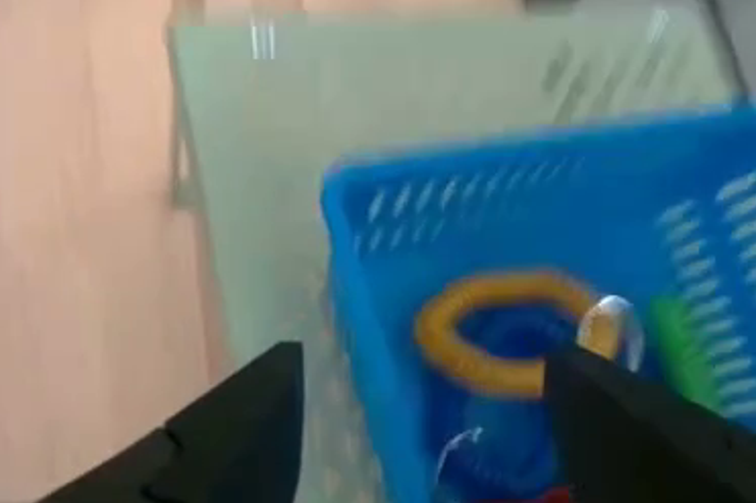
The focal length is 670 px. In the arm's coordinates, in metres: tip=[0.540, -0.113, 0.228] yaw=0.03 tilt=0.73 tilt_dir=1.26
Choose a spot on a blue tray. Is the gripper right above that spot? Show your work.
Blue tray: pixel (740, 263)
Spot straight below the gripper: (319, 417)
Offset right in the image ≈ 0.135 m
Offset up in the image ≈ 0.051 m
Image right, in the arm's axes = (cos(yaw), sin(yaw)) = (cos(0.03), sin(0.03)) = (1.000, 0.030)
Image up, in the arm's axes = (-sin(yaw), cos(yaw)) = (-0.030, 1.000)
Move = offset right × image right + offset up × image up = 0.135 × (1.000, 0.030) + 0.051 × (-0.030, 1.000) = (0.133, 0.055) m
Target = tip + move = (0.540, -0.113) + (0.133, 0.055) = (0.673, -0.058) m
Length of the move = √(0.133² + 0.055²) = 0.144 m
Lined up (within 0.02 m)? 0.144 ≥ 0.02, so no
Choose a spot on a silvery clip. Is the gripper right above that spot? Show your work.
Silvery clip: pixel (604, 322)
Spot straight below the gripper: (319, 417)
Offset right in the image ≈ 0.079 m
Offset up in the image ≈ 0.027 m
Image right, in the arm's axes = (cos(yaw), sin(yaw)) = (cos(0.03), sin(0.03)) = (1.000, 0.030)
Image up, in the arm's axes = (-sin(yaw), cos(yaw)) = (-0.030, 1.000)
Move = offset right × image right + offset up × image up = 0.079 × (1.000, 0.030) + 0.027 × (-0.030, 1.000) = (0.078, 0.029) m
Target = tip + move = (0.540, -0.113) + (0.078, 0.029) = (0.618, -0.084) m
Length of the move = √(0.078² + 0.029²) = 0.083 m
Lined up (within 0.02 m)? 0.083 ≥ 0.02, so no
